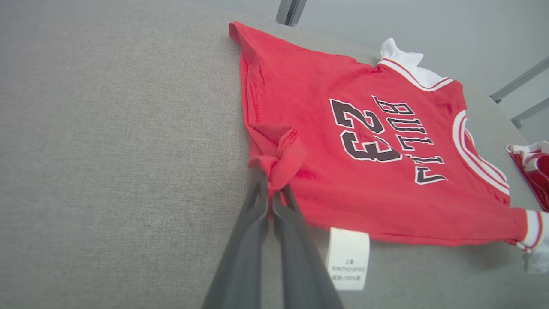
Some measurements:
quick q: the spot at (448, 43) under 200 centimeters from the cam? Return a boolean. True
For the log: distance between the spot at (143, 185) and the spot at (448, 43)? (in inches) approx 39.2 inches
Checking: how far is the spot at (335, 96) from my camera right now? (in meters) I'd estimate 0.286 meters.
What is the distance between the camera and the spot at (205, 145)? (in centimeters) Roughly 20.3 centimeters.
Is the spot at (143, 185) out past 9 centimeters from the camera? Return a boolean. True
